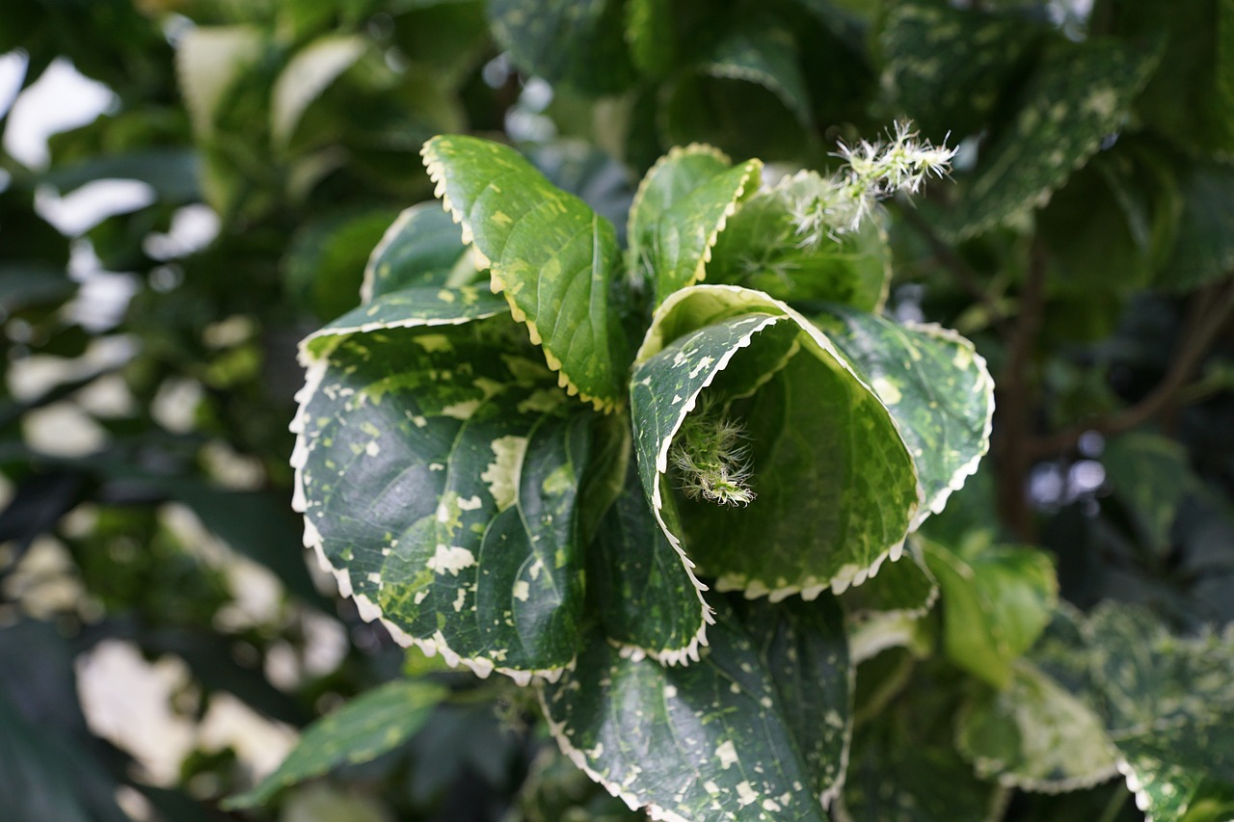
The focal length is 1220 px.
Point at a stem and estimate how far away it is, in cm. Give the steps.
Pixel: (1019, 403)
Opposite edges: (1012, 531), (1034, 242)
Apparent size = sqrt((1034 - 1012)**2 + (531 - 242)**2) = 290 px
Actual size ~ 13.1 cm
Depth = focal length * actual size / apparent size = 1220 * 13.1 / 290 = 55.1 cm
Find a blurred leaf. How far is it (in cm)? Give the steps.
Pixel: (352, 734)
Opposite edges: (224, 806), (439, 685)
Apparent size = sqrt((439 - 224)**2 + (806 - 685)**2) = 247 px
Actual size ~ 8.4 cm
Depth = focal length * actual size / apparent size = 1220 * 8.4 / 247 = 41.5 cm
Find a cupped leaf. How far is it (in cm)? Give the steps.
Pixel: (444, 482)
Opposite edges: (378, 300), (523, 677)
Apparent size = sqrt((523 - 378)**2 + (677 - 300)**2) = 404 px
Actual size ~ 9.8 cm
Depth = focal length * actual size / apparent size = 1220 * 9.8 / 404 = 29.6 cm
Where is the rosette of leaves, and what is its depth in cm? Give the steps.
Pixel: (634, 466)
Opposite edges: (383, 245), (851, 664)
Apparent size = sqrt((851 - 383)**2 + (664 - 245)**2) = 628 px
Actual size ~ 15.4 cm
Depth = focal length * actual size / apparent size = 1220 * 15.4 / 628 = 29.9 cm
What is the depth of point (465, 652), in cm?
28.4
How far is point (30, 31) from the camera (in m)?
0.645
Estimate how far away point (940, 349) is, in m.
0.309
